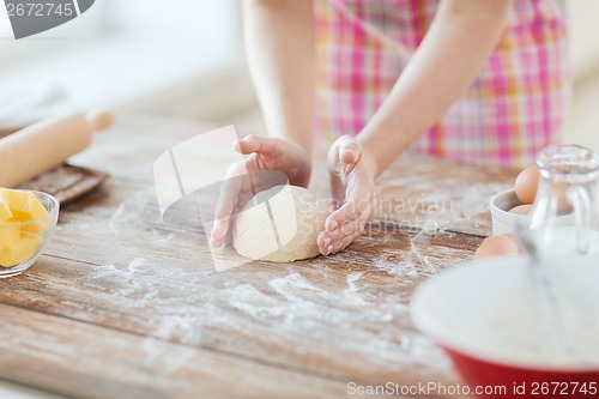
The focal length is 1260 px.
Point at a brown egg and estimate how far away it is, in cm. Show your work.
Position in the image: (497, 247)
Opposite edges: (475, 253), (516, 243)
Span in the image = √((516 − 475)² + (253 − 243)²) = 42 px
Real span ≈ 5.0 cm
Distance from the camera = focal length × real span / span in the image = 1260 × 5.0 / 42 = 150.0 cm
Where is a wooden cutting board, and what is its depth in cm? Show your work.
Position in the image: (66, 182)
Opposite edges: (18, 186), (107, 177)
Span in the image = √((107 − 18)² + (186 − 177)²) = 89 px
Real span ≈ 13.3 cm
Distance from the camera = focal length × real span / span in the image = 1260 × 13.3 / 89 = 188.3 cm
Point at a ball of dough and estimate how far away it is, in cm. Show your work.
Position in the image: (280, 224)
Opposite edges: (233, 241), (331, 207)
Span in the image = √((331 − 233)² + (241 − 207)²) = 104 px
Real span ≈ 13.5 cm
Distance from the camera = focal length × real span / span in the image = 1260 × 13.5 / 104 = 163.6 cm
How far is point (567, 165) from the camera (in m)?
1.380
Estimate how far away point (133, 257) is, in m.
1.658
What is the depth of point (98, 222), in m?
1.785
